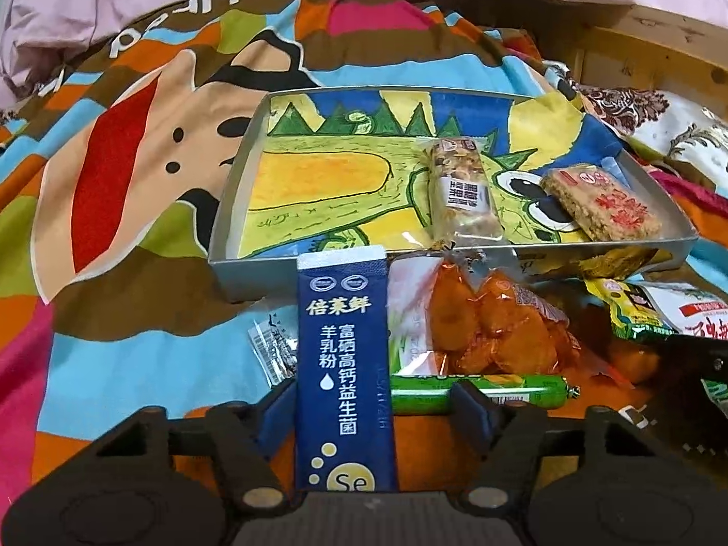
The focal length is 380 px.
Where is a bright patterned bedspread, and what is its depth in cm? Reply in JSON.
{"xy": [114, 297], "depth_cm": 18.7}
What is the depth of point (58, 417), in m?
0.130
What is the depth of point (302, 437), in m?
0.132
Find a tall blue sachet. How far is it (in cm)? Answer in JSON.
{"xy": [345, 364], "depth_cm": 15.2}
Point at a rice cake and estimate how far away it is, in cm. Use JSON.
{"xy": [601, 204], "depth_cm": 25.8}
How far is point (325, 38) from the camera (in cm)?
39.7
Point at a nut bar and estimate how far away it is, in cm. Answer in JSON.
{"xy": [463, 193], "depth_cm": 24.1}
